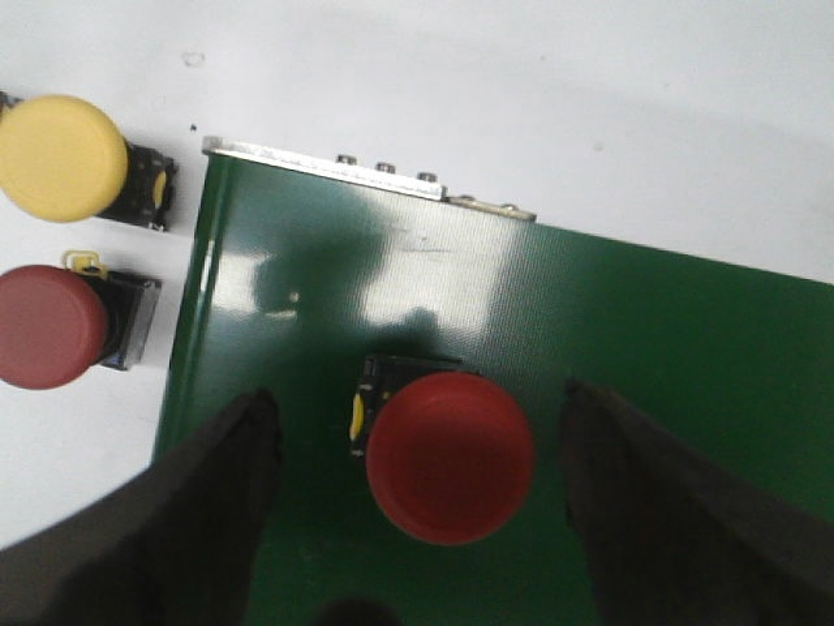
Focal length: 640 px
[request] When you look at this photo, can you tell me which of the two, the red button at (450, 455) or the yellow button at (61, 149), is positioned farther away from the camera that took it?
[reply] That's the yellow button.
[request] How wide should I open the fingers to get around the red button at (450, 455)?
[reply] I'd put it at 3.9 cm.
